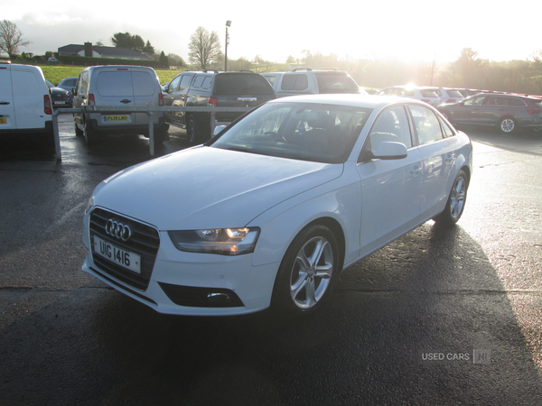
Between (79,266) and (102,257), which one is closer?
(102,257)

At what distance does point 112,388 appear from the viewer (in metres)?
2.45

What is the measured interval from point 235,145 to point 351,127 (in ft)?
3.65

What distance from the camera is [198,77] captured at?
12109 millimetres

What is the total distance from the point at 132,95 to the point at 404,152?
856 centimetres

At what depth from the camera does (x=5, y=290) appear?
140 inches

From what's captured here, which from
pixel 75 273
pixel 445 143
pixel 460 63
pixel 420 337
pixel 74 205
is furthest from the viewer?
pixel 460 63

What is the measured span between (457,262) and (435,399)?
2.24 meters

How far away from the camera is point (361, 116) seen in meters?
3.91

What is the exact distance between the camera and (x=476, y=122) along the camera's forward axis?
17.4 m

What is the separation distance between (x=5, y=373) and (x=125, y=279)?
33.3 inches

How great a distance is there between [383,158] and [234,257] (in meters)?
1.65

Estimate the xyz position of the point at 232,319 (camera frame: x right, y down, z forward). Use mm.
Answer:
(-286, 871, 3244)

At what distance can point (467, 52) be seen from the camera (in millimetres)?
49406

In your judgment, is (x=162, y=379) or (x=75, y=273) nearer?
(x=162, y=379)

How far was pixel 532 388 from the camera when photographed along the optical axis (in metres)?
2.55

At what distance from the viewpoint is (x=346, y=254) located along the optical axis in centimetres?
344

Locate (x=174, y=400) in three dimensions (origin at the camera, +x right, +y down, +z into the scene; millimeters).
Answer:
(-521, 1069, 2359)

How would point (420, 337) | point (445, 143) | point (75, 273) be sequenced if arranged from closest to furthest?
point (420, 337) < point (75, 273) < point (445, 143)

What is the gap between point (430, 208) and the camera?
4.63 meters

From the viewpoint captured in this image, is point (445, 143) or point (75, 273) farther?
point (445, 143)

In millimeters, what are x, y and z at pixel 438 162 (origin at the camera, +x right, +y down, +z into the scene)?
(1784, -428, 4637)

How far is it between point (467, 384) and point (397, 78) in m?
59.9
